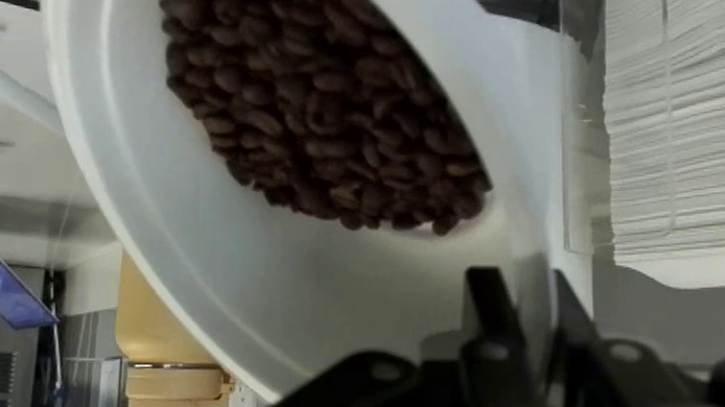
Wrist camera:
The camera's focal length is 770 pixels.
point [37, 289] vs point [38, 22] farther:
Point [37, 289].
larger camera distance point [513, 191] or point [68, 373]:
Point [68, 373].
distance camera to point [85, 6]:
188 millimetres.
